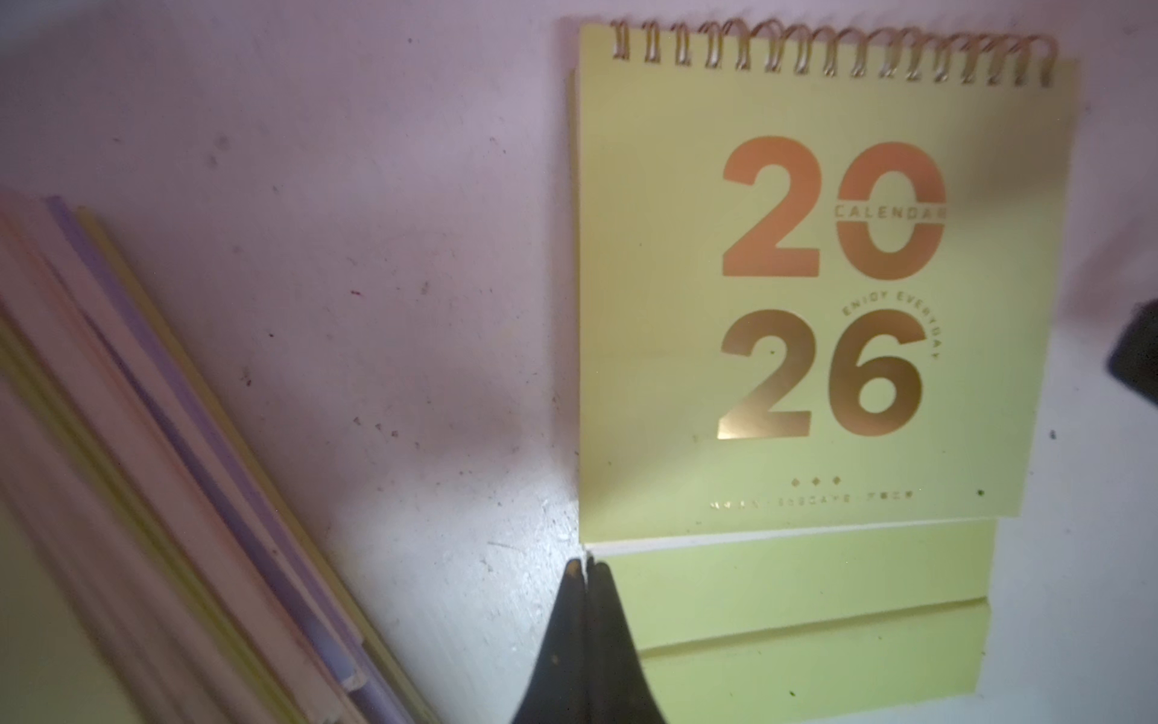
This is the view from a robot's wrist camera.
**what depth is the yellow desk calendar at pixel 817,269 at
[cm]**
Its depth is about 11.8 centimeters.

